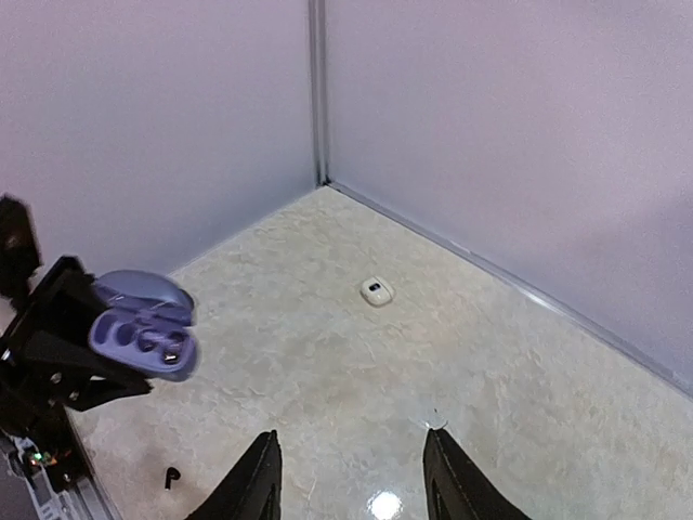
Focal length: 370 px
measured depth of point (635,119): 368 millimetres
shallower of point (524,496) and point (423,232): point (524,496)
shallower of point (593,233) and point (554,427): point (554,427)
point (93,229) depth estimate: 535 millimetres
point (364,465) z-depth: 408 millimetres
